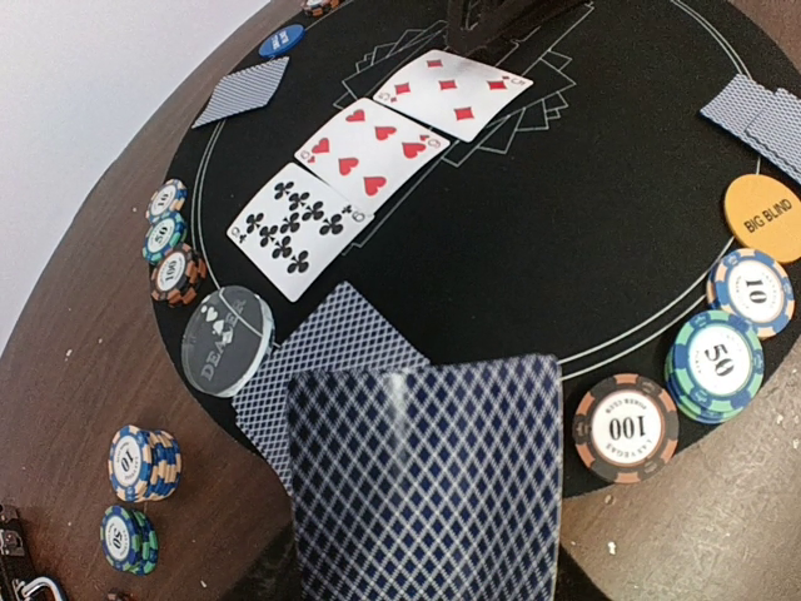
Fingertips to the blue-backed playing card, what's the distance?
A. 30 mm
B. 45 mm
C. 20 mm
Answer: B. 45 mm
Figure out whether the orange big-blind disc lies left or right of the hand.
A. left
B. right
Answer: B. right
If we only count the gripper's forward direction, how far is the orange big-blind disc from the fingertips?
A. 179 mm
B. 362 mm
C. 89 mm
Answer: C. 89 mm
